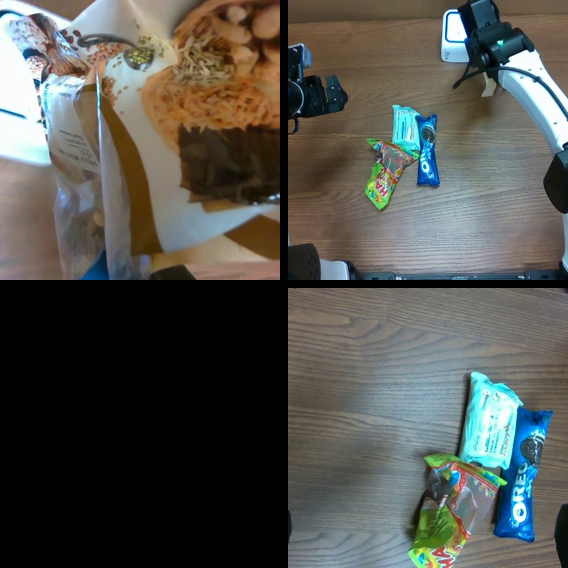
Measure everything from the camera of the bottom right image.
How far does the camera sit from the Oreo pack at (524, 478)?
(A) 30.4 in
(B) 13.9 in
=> B
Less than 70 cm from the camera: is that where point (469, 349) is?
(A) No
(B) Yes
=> B
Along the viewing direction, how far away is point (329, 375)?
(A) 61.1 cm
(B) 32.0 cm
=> B
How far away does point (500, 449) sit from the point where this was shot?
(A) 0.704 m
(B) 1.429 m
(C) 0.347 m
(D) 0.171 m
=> C
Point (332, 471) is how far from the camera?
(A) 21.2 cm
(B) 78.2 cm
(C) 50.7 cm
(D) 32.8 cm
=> D
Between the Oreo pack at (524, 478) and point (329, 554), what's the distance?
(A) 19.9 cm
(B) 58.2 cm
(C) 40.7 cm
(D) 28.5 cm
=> D
